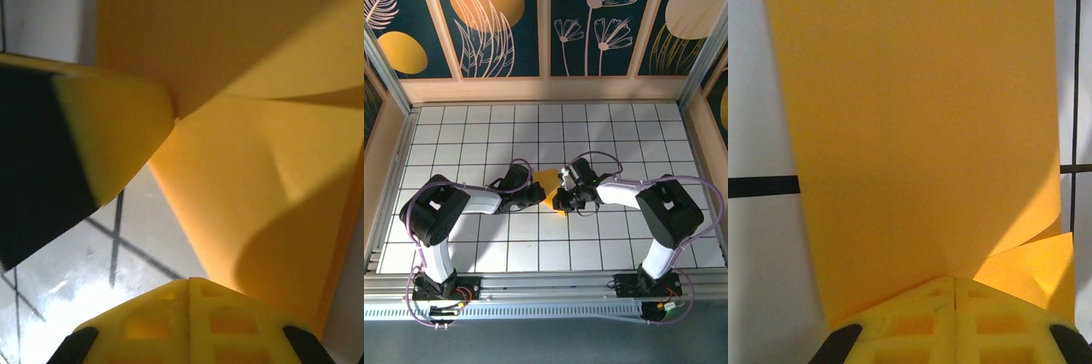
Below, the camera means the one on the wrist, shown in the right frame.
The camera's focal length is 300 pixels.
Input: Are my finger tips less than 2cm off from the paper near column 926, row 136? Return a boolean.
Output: False
